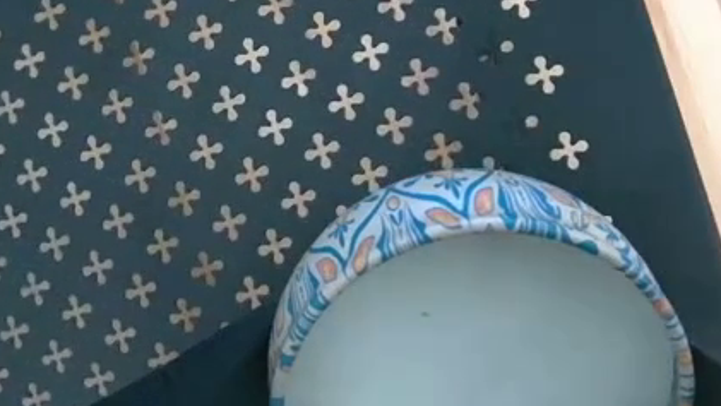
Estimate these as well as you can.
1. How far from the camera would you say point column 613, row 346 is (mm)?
Roughly 76 millimeters from the viewpoint.
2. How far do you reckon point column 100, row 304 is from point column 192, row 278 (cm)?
Roughly 2.2 centimeters in a straight line.
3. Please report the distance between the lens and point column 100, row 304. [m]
Looks like 0.124 meters.
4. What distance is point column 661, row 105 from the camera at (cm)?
The camera is 10.3 centimeters from point column 661, row 105.
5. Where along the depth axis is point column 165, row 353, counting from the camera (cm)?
Maybe 12.2 centimeters.
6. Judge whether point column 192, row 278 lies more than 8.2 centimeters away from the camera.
Yes.
